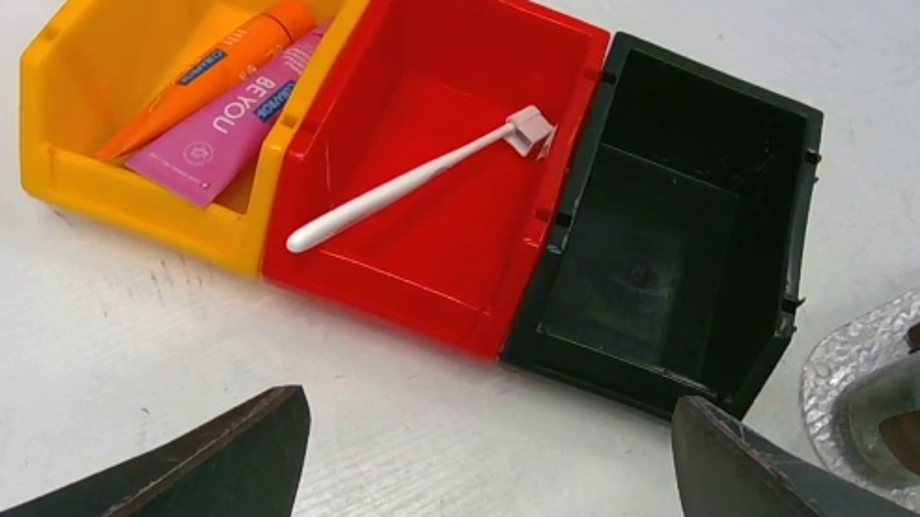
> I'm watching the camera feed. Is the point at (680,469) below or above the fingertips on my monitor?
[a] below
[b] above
[a] below
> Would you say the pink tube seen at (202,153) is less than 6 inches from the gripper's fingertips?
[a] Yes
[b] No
[b] No
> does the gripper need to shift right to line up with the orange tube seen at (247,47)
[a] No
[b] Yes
[a] No
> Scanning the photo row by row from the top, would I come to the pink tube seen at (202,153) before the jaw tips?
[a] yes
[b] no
[a] yes
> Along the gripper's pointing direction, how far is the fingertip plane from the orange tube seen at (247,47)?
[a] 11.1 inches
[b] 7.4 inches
[a] 11.1 inches
